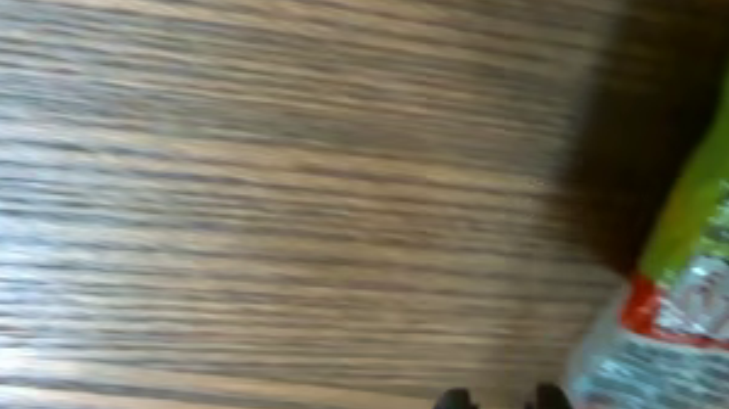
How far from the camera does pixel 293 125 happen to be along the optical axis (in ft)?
0.34

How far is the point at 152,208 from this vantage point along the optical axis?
0.11m

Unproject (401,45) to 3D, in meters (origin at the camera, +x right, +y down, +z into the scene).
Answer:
(0.005, -0.020, 0.100)

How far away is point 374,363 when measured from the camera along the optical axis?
120mm

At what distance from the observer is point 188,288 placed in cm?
11.3

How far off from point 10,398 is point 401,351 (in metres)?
0.05

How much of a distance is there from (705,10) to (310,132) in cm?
5.5

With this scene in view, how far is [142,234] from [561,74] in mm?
59

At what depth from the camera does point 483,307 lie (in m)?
0.12

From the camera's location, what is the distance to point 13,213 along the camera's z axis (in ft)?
0.35

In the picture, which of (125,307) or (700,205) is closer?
(700,205)

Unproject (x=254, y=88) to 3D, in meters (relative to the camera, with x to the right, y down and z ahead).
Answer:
(-0.013, -0.015, 0.101)

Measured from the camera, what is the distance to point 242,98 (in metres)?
0.10

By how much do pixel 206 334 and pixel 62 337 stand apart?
1.8cm

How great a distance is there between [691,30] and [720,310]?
0.04 meters

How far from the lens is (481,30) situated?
0.325ft

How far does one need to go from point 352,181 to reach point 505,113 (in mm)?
22

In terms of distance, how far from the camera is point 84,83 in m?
0.10

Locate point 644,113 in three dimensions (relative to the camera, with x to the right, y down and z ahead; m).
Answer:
(0.039, -0.013, 0.104)
